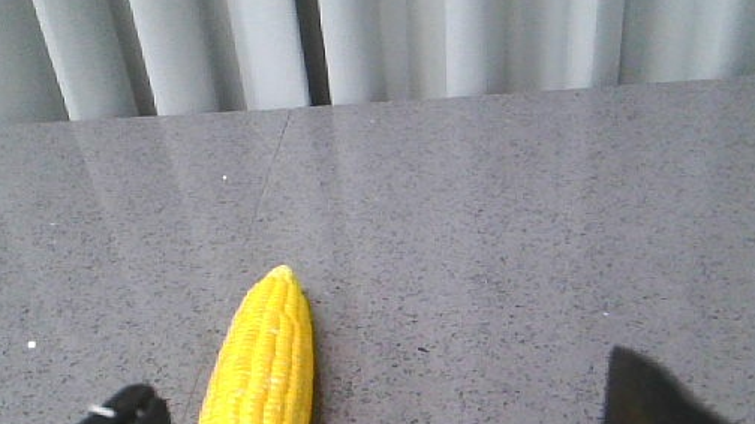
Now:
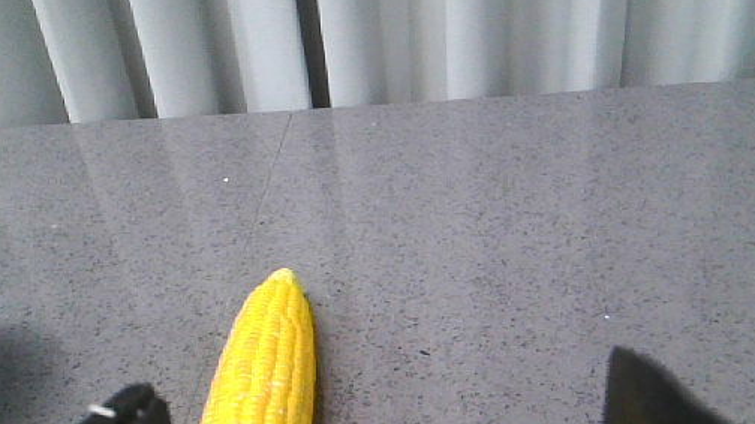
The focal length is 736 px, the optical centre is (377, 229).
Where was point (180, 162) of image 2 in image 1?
[179, 160]
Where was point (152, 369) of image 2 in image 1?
[150, 366]
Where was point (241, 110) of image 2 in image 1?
[241, 107]
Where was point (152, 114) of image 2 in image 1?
[151, 112]
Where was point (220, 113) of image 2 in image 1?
[220, 110]
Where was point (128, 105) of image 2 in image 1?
[127, 103]
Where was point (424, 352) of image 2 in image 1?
[423, 349]
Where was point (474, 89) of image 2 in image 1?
[472, 86]
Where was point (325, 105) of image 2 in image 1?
[325, 103]
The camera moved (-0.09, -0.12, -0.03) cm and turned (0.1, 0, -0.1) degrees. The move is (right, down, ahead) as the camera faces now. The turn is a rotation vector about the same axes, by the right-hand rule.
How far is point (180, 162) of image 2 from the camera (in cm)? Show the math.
In image 1: (179, 160)
Lens distortion: small
With the camera's turn undone = (179, 160) rotated by (-0.1, 0, 0.1) degrees = (179, 161)
Disparity in x = 179 − 180 = -1 px, too small to triangulate
Depth by eye ≈ 64.1 cm
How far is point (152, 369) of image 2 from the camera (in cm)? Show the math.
In image 1: (150, 366)
Lens distortion: small
With the camera's turn undone = (150, 366) rotated by (-0.1, 0, 0.1) degrees = (150, 367)
Disparity in x = 150 − 152 = -2 px, too small to triangulate
Depth by eye ≈ 41.5 cm
